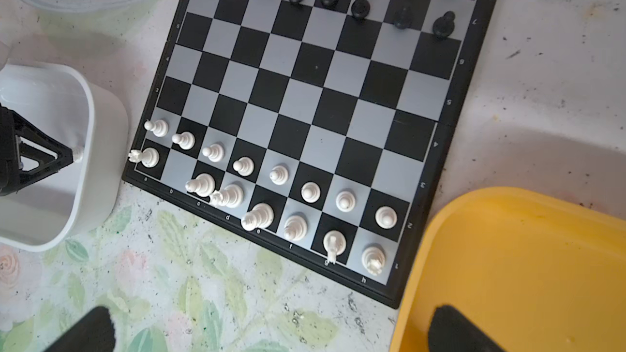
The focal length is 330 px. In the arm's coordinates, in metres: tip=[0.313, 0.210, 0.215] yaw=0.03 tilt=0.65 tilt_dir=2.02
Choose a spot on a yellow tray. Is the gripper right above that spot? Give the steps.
Yellow tray: at (570, 284)
Where the gripper would land: (334, 228)
Gap right in the picture ≈ 0.168 m
Gap up in the picture ≈ -0.034 m
Picture right, in the arm's axes = (cos(yaw), sin(yaw)) = (cos(0.03), sin(0.03)) = (1.000, 0.030)
Picture up, in the arm's axes = (-sin(yaw), cos(yaw)) = (-0.030, 1.000)
Move = gap right × picture right + gap up × picture up = 0.168 × (1.000, 0.030) + (-0.034) × (-0.030, 1.000) = (0.169, -0.029) m
Goal = tip + move = (0.313, 0.210) + (0.169, -0.029) = (0.482, 0.181) m
Length of the move = √(0.169² + (-0.029)²) = 0.171 m
Lined up (within 0.02 m)? 0.171 ≥ 0.02, so no
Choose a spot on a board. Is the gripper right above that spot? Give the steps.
Board: at (318, 83)
Where the gripper would land: (334, 228)
Gap right in the picture ≈ -0.011 m
Gap up in the picture ≈ 0.116 m
Picture right, in the arm's axes = (cos(yaw), sin(yaw)) = (cos(0.03), sin(0.03)) = (1.000, 0.030)
Picture up, in the arm's axes = (-sin(yaw), cos(yaw)) = (-0.030, 1.000)
Move = gap right × picture right + gap up × picture up = -0.011 × (1.000, 0.030) + 0.116 × (-0.030, 1.000) = (-0.014, 0.116) m
Goal = tip + move = (0.313, 0.210) + (-0.014, 0.116) = (0.299, 0.326) m
Length of the move = √((-0.014)² + 0.116²) = 0.117 m
Lined up (within 0.02 m)? 0.117 ≥ 0.02, so no
